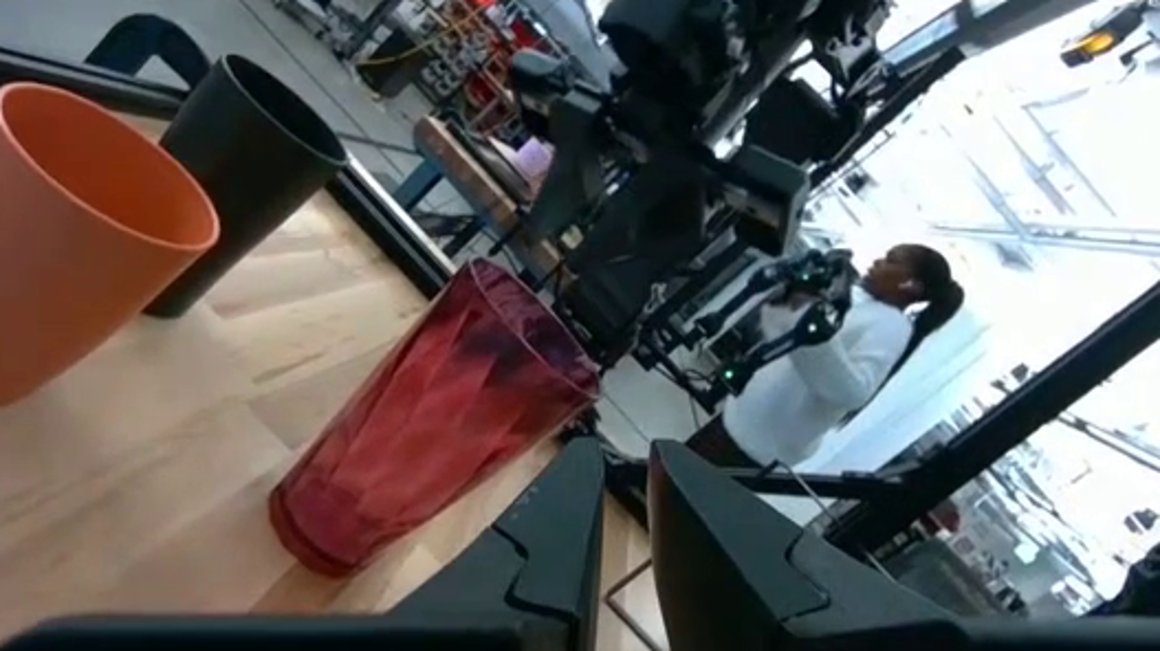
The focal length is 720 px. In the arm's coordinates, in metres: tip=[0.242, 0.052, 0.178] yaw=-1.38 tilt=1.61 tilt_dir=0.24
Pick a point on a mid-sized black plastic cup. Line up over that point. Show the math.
Mid-sized black plastic cup: pixel (249, 139)
Spot straight below the gripper: below the picture
Error right in the picture ≈ -0.150 m
Error up in the picture ≈ 0.249 m
Picture right, in the arm's axes = (cos(yaw), sin(yaw)) = (cos(-1.38), sin(-1.38)) = (0.190, -0.982)
Picture up, in the arm's axes = (-sin(yaw), cos(yaw)) = (0.982, 0.190)
Move = error right × picture right + error up × picture up = -0.150 × (0.190, -0.982) + 0.249 × (0.982, 0.190) = (0.216, 0.195) m
Goal = tip + move = (0.242, 0.052) + (0.216, 0.195) = (0.458, 0.247) m
Distance to move = √(0.216² + 0.195²) = 0.291 m
Lined up already (within 0.02 m)? 0.291 ≥ 0.02, so no
